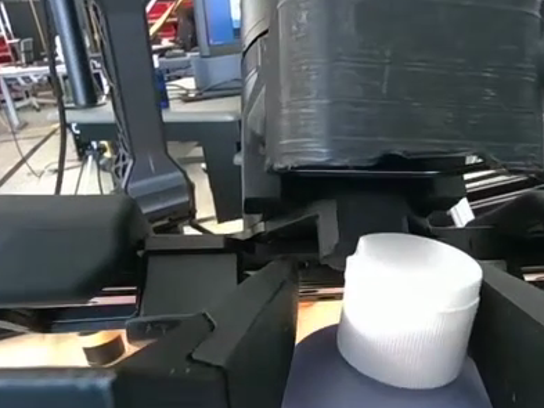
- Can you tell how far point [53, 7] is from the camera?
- 96.4 cm from the camera.
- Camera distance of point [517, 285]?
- Somewhere near 8.2 cm.
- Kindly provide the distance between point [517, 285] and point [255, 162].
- Estimated: 6.9 cm.
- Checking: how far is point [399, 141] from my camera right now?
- Around 7.1 cm.
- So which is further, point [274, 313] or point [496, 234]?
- Point [496, 234] is further away.
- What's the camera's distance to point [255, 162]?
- Estimated at 11.9 cm.
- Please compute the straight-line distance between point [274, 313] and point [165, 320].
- I get 3.2 cm.
